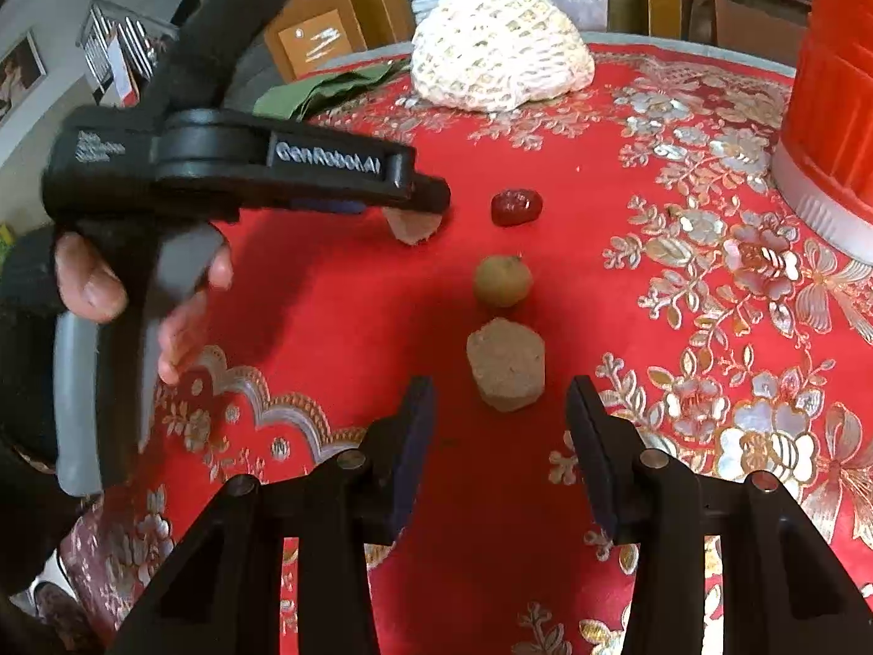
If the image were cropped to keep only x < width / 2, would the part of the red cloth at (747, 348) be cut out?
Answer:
yes
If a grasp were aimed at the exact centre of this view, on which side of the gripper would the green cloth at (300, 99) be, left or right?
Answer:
left
